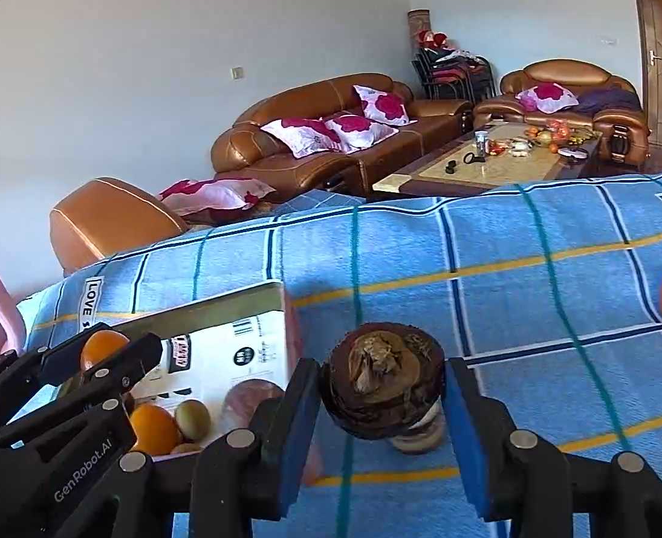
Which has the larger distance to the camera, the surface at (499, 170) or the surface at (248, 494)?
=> The surface at (499, 170).
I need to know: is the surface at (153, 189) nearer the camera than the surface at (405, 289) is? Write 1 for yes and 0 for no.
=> 0
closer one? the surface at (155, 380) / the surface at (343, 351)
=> The surface at (343, 351).
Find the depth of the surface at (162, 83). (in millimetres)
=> Approx. 2031 mm.
